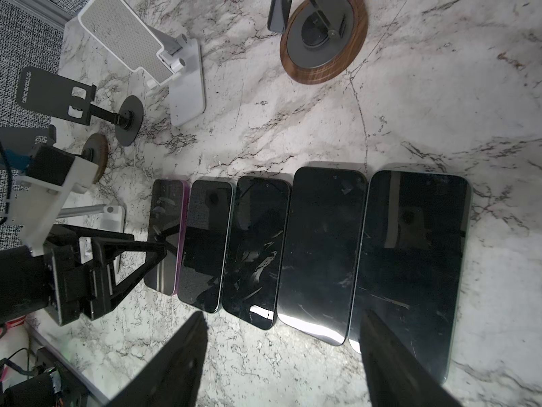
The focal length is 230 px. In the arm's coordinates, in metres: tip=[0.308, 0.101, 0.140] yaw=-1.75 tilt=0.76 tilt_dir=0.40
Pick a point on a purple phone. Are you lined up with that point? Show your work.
Purple phone: pixel (170, 195)
Where the gripper would land if lowered vertically: (342, 276)
Offset right in the picture ≈ -0.236 m
Offset up in the picture ≈ 0.084 m
Picture right, in the arm's axes = (cos(yaw), sin(yaw)) = (cos(-1.75), sin(-1.75)) = (-0.178, -0.984)
Picture up, in the arm's axes = (-sin(yaw), cos(yaw)) = (0.984, -0.178)
Move = offset right · picture right + offset up · picture up = -0.236 · (-0.178, -0.984) + 0.084 · (0.984, -0.178) = (0.125, 0.217) m
Target = tip + move = (0.308, 0.101) + (0.125, 0.217) = (0.433, 0.318) m
Distance to move = √(0.125² + 0.217²) = 0.250 m
Lined up (within 0.02 m)? 0.250 ≥ 0.02, so no
